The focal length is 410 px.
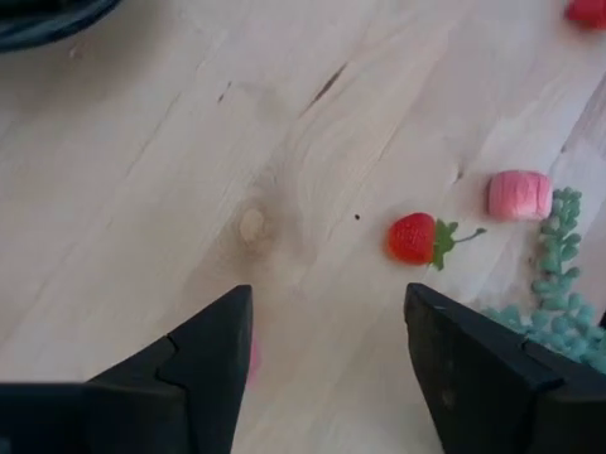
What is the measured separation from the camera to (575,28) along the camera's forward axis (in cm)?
25.7

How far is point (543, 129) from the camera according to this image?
0.828ft

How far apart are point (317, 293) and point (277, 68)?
11.1 cm

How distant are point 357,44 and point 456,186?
0.306 feet

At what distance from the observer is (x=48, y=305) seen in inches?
6.47

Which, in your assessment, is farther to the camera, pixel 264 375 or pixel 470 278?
pixel 470 278

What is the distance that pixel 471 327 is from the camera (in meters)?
0.076

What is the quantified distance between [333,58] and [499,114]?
10.5 centimetres

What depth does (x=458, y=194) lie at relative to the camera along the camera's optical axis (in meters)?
0.233

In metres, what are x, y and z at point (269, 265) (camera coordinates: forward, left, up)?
(0.197, 0.016, -0.019)

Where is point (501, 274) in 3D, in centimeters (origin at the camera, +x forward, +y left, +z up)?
(24.5, -11.6, -2.8)

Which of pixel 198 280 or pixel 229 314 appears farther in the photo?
pixel 198 280

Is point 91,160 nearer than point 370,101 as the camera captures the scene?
Yes

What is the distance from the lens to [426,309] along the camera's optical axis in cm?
8.9

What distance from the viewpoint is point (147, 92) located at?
17.6cm

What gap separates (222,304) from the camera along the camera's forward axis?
0.292ft

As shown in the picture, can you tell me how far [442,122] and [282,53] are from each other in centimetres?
9.5

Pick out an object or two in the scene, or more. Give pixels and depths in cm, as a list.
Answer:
- strawberry [415,237]: 20.9 cm
